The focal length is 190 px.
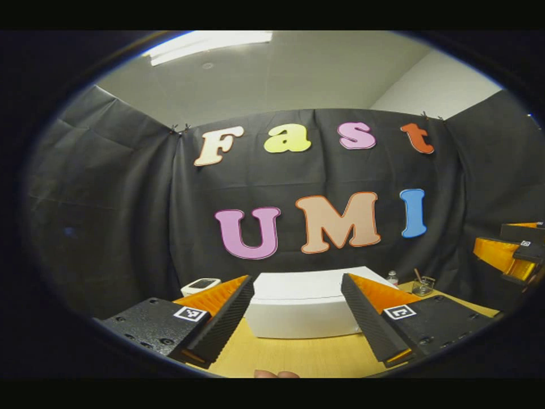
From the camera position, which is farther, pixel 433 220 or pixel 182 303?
pixel 433 220

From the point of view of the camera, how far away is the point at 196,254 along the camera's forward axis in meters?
0.69

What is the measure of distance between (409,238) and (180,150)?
1.11m

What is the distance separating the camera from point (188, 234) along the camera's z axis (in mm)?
711

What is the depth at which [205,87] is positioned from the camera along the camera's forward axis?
1.24 meters

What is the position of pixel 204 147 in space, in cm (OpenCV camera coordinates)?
(-31.2, -29.0, 74.5)

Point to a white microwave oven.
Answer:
(302, 304)

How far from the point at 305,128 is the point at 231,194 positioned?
0.43m

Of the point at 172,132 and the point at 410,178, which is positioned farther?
the point at 172,132

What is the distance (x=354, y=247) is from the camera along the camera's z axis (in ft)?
1.98

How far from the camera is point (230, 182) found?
70.4 centimetres

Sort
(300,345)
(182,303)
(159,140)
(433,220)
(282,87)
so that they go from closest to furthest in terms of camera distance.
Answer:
(182,303), (300,345), (433,220), (159,140), (282,87)

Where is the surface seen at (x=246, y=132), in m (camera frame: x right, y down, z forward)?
(-0.122, -0.357, 0.729)

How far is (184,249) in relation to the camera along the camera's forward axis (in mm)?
707

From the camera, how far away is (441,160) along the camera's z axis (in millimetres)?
540

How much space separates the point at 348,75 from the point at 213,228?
5.854 feet

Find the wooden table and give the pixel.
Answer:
(294, 355)

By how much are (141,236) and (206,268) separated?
335 millimetres

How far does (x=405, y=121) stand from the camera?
612mm
